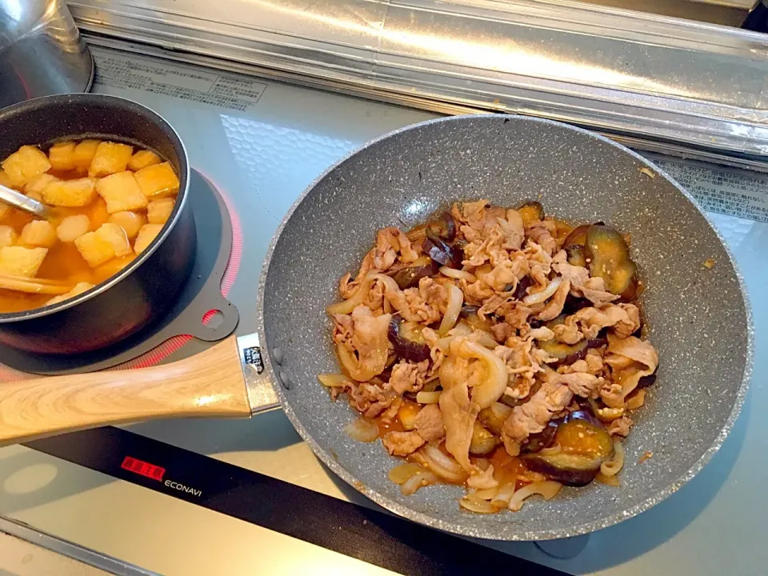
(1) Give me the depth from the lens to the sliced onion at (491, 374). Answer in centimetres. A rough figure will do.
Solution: 40 cm.
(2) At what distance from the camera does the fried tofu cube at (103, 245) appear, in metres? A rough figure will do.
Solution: 0.45 m.
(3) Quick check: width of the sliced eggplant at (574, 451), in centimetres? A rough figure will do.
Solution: 4 cm.
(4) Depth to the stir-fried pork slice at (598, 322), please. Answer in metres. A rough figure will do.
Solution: 0.42 m.
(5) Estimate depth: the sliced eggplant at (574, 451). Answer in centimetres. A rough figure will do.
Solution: 39 cm.
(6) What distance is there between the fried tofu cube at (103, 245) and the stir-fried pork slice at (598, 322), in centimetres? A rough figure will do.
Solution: 30 cm.
